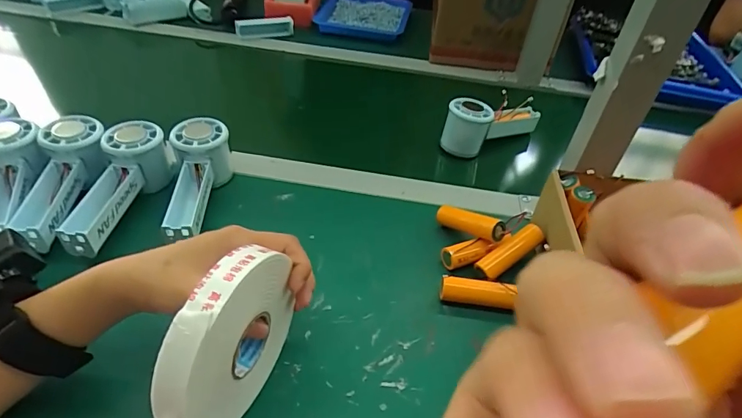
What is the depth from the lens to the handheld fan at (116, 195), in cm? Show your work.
Edge pixels: (153, 122), (86, 257)
Physical size across the view ≈ 14.7 cm
Size in pixels = √((153 - 86)² + (257 - 122)²) = 151 px
Focal length ≈ 430 px
Distance from the camera = focal length · physical size / size in pixels = 430 · 14.7 / 151 = 41.9 cm
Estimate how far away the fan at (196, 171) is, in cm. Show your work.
Edge pixels: (200, 116), (190, 237)
Physical size across the view ≈ 12.3 cm
Size in pixels = √((200 - 190)² + (237 - 116)²) = 121 px
Distance from the camera = focal length · physical size / size in pixels = 430 · 12.3 / 121 = 43.7 cm
